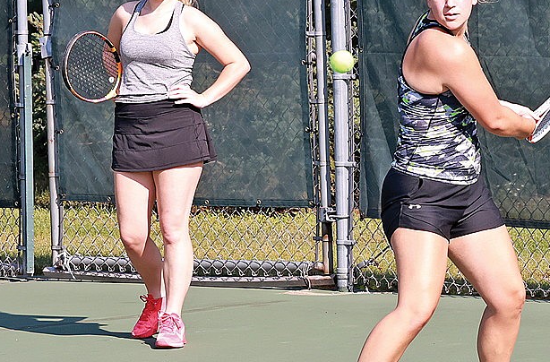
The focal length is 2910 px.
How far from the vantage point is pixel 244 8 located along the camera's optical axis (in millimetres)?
15754

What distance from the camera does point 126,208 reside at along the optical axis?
1268 cm

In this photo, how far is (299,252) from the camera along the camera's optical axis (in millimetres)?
19171

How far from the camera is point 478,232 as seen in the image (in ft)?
29.3

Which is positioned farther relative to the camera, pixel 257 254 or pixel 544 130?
pixel 257 254

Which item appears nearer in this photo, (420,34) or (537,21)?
(420,34)

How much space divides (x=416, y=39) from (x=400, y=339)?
2.94 feet

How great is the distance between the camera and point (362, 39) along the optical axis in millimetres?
15410

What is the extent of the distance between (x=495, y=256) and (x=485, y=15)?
18.8 ft

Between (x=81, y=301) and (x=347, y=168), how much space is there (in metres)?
1.60

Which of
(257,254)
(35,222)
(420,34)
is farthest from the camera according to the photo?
(35,222)

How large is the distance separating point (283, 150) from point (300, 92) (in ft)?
1.13

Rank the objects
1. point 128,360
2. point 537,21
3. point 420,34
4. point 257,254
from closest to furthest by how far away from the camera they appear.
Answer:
1. point 420,34
2. point 128,360
3. point 537,21
4. point 257,254

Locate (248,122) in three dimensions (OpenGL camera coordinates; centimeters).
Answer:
(-14, 32, -1594)

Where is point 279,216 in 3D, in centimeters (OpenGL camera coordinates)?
(3, -24, -1947)

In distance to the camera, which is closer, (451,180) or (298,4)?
(451,180)

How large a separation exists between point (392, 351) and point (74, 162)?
8.26 meters

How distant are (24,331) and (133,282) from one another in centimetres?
318

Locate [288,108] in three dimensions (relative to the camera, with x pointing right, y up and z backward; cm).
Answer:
(8, 39, -1583)

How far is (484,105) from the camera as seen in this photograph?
850cm

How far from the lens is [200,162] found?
1268 cm

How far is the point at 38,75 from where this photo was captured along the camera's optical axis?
25.3 meters

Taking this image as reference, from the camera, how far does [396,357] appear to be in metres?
8.67
